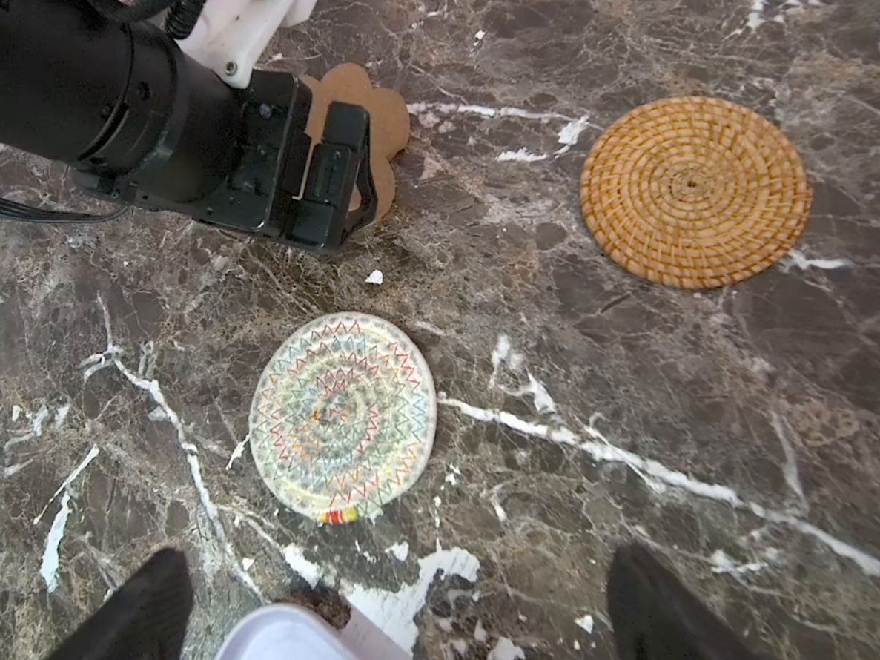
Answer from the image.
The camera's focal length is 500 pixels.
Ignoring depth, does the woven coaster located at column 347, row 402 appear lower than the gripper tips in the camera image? no
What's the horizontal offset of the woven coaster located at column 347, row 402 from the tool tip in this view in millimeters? left: 23 millimetres
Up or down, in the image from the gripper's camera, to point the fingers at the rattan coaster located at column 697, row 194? up
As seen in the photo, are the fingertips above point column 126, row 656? yes
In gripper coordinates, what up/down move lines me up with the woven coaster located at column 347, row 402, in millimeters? down: 87 millimetres
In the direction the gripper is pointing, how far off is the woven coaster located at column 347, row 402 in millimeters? approx. 157 millimetres
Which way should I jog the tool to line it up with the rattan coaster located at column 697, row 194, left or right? right
